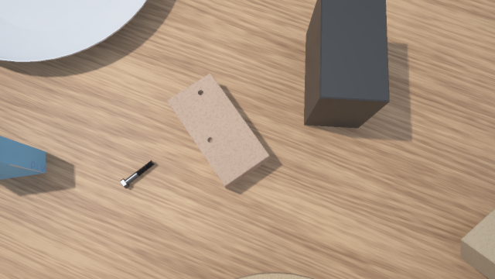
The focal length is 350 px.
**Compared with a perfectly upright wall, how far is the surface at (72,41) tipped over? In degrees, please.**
67 deg

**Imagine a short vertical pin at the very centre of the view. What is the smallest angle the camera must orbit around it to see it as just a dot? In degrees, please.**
13 deg

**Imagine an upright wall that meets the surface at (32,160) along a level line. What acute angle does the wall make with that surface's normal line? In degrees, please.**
90 deg

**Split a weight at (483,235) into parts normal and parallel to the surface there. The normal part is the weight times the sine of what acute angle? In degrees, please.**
51 deg

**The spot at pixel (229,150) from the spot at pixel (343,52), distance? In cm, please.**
10.9 cm

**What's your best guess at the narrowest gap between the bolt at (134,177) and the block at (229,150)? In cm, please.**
3.7 cm

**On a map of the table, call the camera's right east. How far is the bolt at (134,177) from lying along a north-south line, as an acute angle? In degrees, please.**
51 deg

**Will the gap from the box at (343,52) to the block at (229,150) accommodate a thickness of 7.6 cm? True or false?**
False

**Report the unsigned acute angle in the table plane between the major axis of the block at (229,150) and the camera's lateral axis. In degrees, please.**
55 deg

